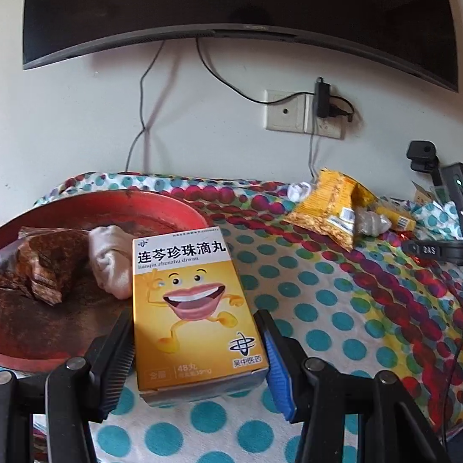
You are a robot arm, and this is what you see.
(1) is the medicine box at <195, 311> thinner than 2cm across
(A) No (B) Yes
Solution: (A) No
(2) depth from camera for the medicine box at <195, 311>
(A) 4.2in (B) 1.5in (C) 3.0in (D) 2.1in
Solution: (A) 4.2in
